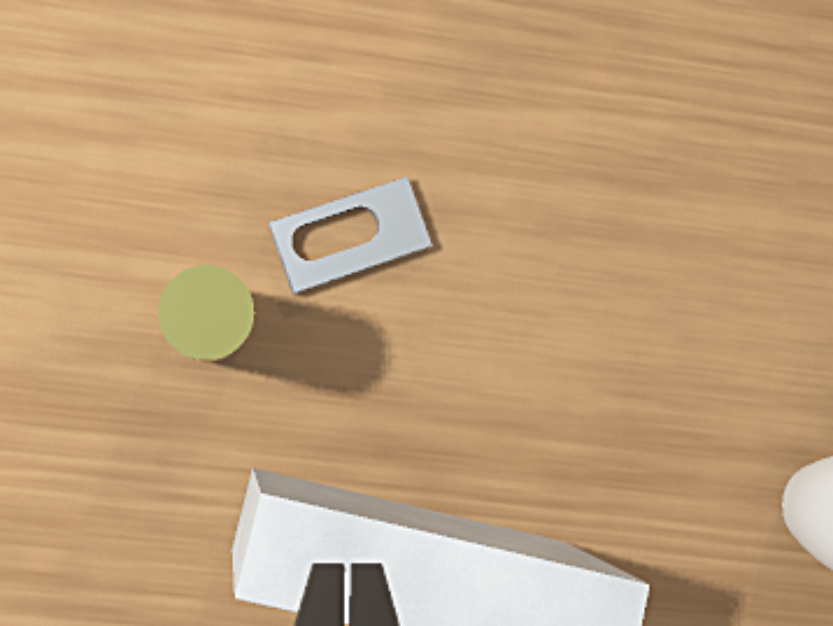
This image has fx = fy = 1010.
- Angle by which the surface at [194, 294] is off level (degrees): 0
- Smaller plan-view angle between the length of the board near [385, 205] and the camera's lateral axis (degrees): 20
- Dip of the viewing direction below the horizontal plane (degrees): 79
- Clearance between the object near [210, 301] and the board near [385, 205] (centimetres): 2.2
